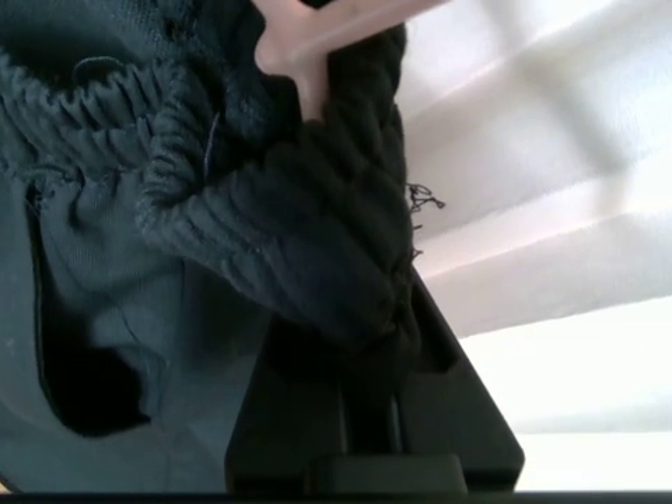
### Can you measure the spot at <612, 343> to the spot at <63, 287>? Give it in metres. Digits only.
0.571

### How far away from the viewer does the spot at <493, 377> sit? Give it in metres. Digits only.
0.647

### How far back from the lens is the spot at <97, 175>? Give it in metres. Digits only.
0.127

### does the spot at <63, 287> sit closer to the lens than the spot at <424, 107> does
yes

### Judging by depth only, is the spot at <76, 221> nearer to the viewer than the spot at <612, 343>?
yes

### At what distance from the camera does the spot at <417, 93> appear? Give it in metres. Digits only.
0.470

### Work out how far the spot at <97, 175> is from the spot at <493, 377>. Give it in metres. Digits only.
0.628

